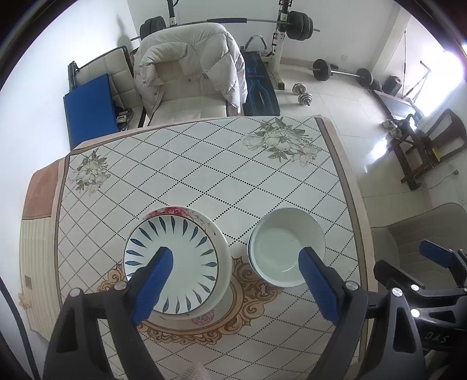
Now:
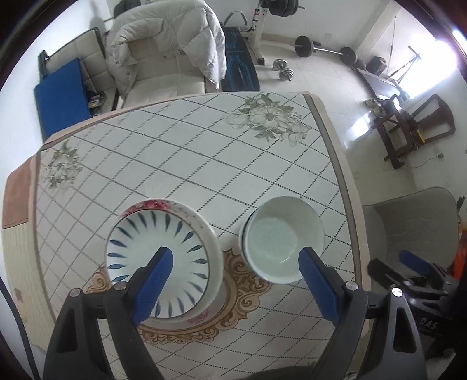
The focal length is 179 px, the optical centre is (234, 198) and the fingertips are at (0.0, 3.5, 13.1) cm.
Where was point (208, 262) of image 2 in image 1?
[217, 265]
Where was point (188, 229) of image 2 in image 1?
[202, 234]
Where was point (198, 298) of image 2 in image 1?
[205, 298]
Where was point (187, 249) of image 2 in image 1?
[200, 252]
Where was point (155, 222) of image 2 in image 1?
[174, 227]
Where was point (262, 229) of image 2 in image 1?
[270, 239]
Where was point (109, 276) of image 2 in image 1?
[125, 273]
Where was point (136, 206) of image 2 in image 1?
[158, 211]
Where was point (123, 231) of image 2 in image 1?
[143, 232]
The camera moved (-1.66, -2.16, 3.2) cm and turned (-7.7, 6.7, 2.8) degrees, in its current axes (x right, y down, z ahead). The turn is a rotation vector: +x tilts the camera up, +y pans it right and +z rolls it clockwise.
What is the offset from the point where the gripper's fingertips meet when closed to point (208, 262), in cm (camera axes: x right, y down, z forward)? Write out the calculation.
Same point in image 1: (217, 265)
Lens distortion: small
Corrected for the turn = (217, 265) rotated by (7.7, -6.7, -2.8) degrees = (199, 241)
Parallax in y = 241 - 262 = -21 px
Pixels from centre = 241 - 198 = 43 px
Depth = (focal length * move down - pixels from centre * move ahead) / parallax = (179 * (-2.16) - 43 * 3.2) / (-21) = (-386.64 - 137.6) / (-21) = -524.24 / (-21) = 25.0 cm
Right of the camera ~ -3.9 cm
Down from the camera ~ 9.4 cm
Offset = (right, down, depth) - fingertips = (-3.9, 9.4, 25.0) - (0.0, 3.5, 13.1) = (-3.9, 5.9, 11.9) cm
Between the fingers? no
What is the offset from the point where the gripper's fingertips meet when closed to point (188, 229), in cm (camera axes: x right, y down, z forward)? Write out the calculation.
Same point in image 1: (202, 234)
Lens distortion: small
Corrected for the turn = (202, 234) rotated by (7.7, -6.7, -2.8) degrees = (182, 212)
Parallax in y = 212 - 229 = -17 px
Pixels from centre = 212 - 198 = 14 px
Depth = (focal length * move down - pixels from centre * move ahead) / parallax = (179 * (-2.16) - 14 * 3.2) / (-17) = (-386.64 - 44.8) / (-17) = -431.44 / (-17) = 25.4 cm
Right of the camera ~ -6.9 cm
Down from the camera ~ 4.5 cm
Offset = (right, down, depth) - fingertips = (-6.9, 4.5, 25.4) - (0.0, 3.5, 13.1) = (-6.9, 1.0, 12.3) cm
Between the fingers? no
